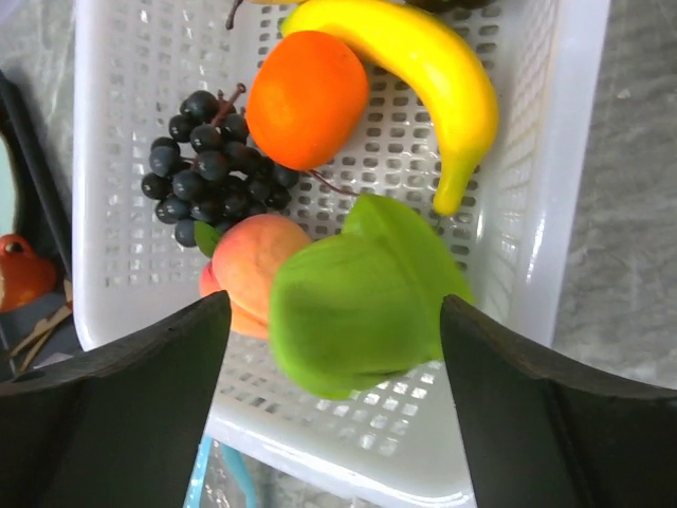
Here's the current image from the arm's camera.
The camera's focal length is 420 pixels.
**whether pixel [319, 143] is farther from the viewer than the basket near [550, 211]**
Yes.

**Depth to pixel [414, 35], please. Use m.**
The distance from the camera to pixel [414, 35] is 0.208 m.

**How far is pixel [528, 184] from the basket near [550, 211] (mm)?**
The real-world distance between pixel [528, 184] and the basket near [550, 211] is approximately 16 mm.

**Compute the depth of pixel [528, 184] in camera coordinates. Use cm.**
From the viewpoint of this photo, pixel [528, 184] is 14.4 cm away.

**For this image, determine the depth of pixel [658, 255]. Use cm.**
From where the picture was taken, pixel [658, 255] is about 20.5 cm away.

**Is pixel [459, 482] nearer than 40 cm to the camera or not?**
Yes.

